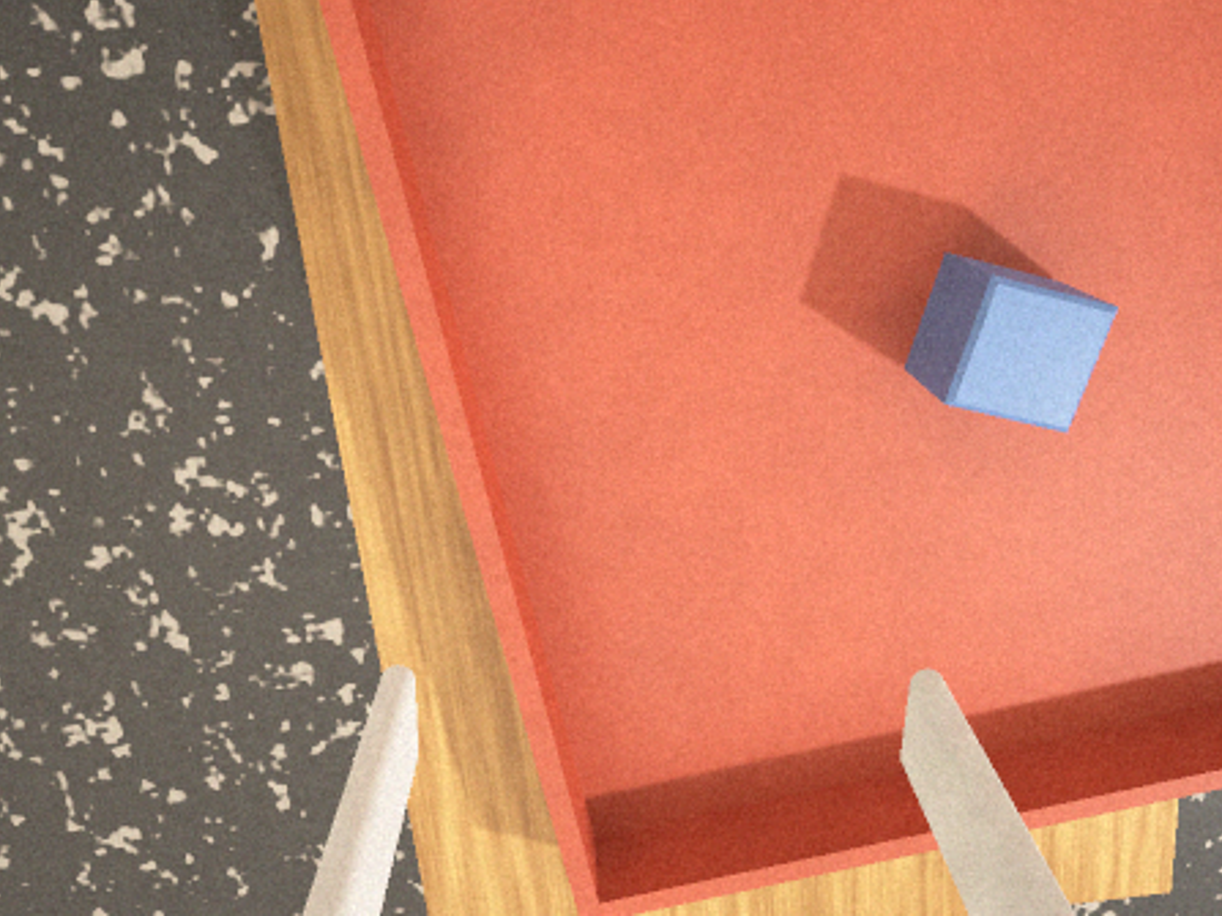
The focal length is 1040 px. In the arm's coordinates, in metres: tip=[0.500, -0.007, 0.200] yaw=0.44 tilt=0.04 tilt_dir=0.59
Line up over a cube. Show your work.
Cube: pixel (1007, 343)
Where the gripper would land: (603, 391)
Error right in the picture ~ 0.080 m
Error up in the picture ~ 0.020 m
Picture right, in the arm's axes = (cos(yaw), sin(yaw)) = (cos(0.44), sin(0.44)) = (0.905, 0.426)
Picture up, in the arm's axes = (-sin(yaw), cos(yaw)) = (-0.426, 0.905)
Move = error right * picture right + error up * picture up = 0.080 * (0.905, 0.426) + 0.020 * (-0.426, 0.905) = (0.064, 0.052) m
Goal = tip + move = (0.500, -0.007) + (0.064, 0.052) = (0.564, 0.045) m
Distance to move = sqrt(0.064**2 + 0.052**2) = 0.082 m
Already lined up (within 0.02 m)? 0.082 >= 0.02, so no
